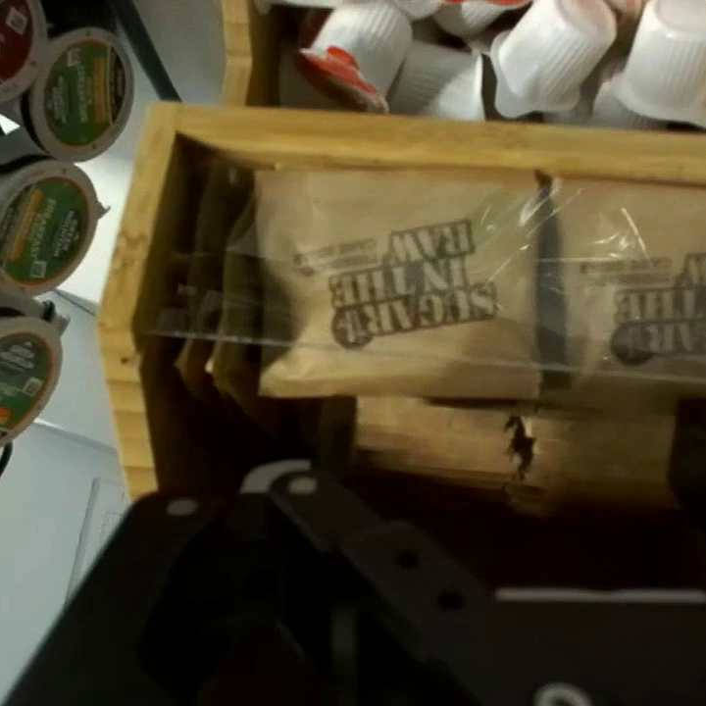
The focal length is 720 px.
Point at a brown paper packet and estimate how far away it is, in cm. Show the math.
Pixel: (395, 248)
Edge pixels: (265, 283), (535, 285)
Size in the image = √((535 − 265)² + (285 − 283)²) = 270 px
Actual size ≈ 5.8 cm
Depth = focal length × actual size / size in the image = 720 × 5.8 / 270 = 15.5 cm
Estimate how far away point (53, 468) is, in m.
0.626
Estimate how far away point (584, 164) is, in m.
0.150
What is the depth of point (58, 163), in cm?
24.0
